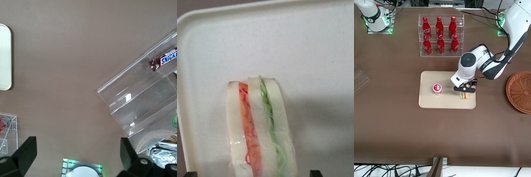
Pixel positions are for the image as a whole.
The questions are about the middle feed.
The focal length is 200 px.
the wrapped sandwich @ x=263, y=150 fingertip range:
1.0 inches
